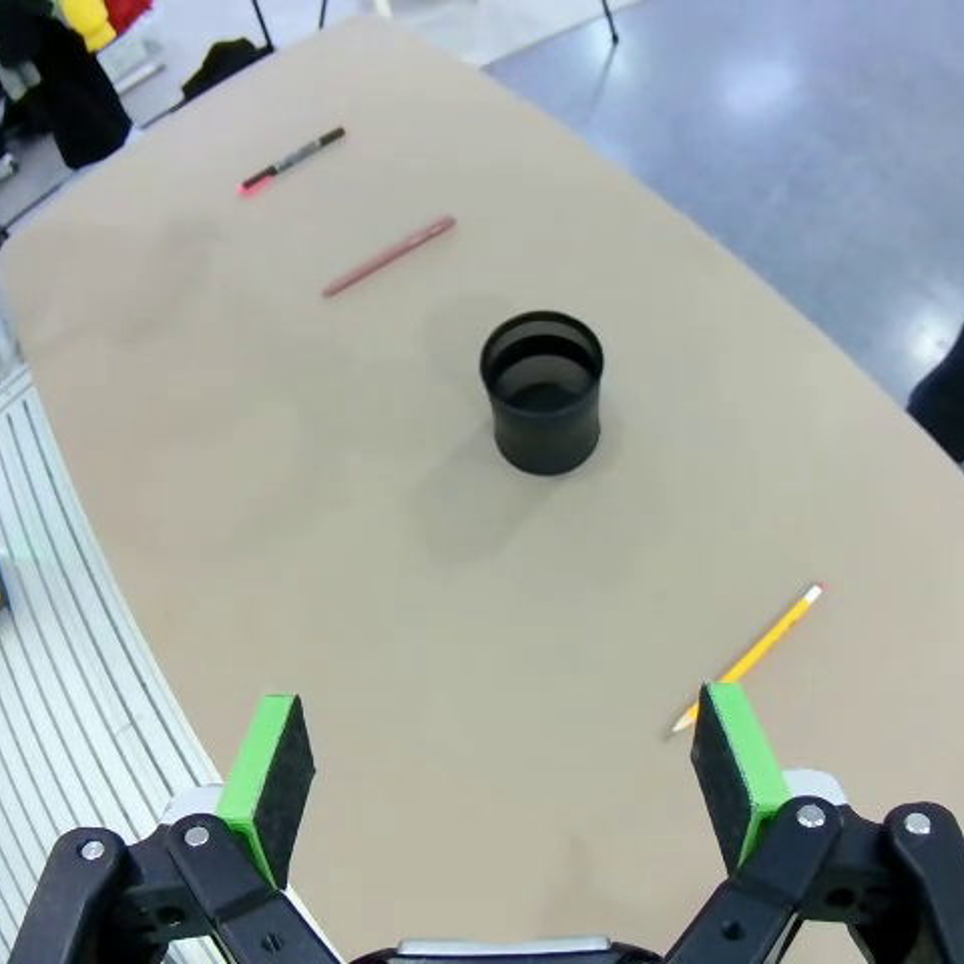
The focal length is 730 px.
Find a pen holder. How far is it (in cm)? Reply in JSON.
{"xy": [541, 360], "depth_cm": 53.3}
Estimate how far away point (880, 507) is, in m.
0.513
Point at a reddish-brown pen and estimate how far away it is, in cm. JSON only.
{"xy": [438, 225], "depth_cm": 65.6}
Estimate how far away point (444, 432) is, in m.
0.575
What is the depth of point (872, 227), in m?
1.747
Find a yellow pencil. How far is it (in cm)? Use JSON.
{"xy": [800, 607], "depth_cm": 48.7}
